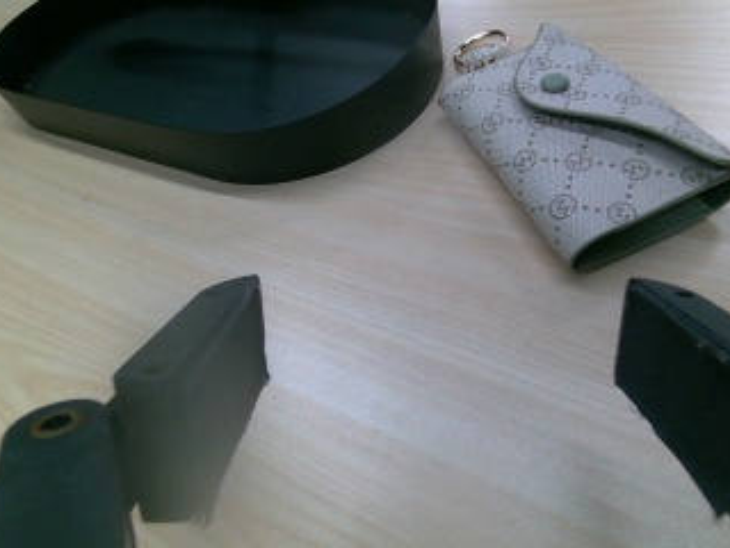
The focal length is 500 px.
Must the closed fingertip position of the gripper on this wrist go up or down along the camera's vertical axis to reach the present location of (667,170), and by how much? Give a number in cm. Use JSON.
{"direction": "up", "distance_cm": 4.0}

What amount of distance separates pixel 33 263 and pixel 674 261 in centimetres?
26.1

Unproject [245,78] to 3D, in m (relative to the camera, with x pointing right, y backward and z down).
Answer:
(-0.066, -0.281, -0.109)

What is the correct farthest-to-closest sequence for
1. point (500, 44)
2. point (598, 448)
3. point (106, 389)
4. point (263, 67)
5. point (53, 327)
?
point (263, 67) > point (500, 44) > point (53, 327) > point (106, 389) > point (598, 448)

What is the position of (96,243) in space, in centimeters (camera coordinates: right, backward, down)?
(-12.0, -22.9, -1.4)

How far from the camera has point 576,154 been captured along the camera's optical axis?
163 mm

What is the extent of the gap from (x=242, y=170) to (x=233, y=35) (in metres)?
0.14

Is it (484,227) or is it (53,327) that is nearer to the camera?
(484,227)

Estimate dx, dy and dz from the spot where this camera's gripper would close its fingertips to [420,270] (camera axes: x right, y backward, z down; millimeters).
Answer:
(4, -66, -8)

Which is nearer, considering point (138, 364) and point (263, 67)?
point (138, 364)

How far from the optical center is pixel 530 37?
0.808ft

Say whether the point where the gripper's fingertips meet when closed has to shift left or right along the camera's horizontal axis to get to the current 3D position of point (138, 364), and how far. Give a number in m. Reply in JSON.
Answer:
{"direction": "left", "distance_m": 0.047}

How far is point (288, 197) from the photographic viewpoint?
21.7cm

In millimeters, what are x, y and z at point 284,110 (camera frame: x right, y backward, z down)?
(-41, -253, -82)

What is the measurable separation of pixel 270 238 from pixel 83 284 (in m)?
0.08

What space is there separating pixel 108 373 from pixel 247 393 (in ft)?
0.39

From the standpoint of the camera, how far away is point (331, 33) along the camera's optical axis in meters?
0.29

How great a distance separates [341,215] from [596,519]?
137 millimetres

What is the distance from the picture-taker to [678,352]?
0.250 feet

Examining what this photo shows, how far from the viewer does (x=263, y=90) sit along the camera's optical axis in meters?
0.27

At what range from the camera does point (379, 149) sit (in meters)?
0.22

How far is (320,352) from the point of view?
6.61 inches

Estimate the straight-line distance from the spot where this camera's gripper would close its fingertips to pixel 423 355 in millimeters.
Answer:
51

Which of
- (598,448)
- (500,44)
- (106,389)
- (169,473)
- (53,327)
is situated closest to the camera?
(169,473)

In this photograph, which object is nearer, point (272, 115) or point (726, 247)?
point (726, 247)

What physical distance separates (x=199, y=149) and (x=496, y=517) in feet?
0.60

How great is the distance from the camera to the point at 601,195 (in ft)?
0.50
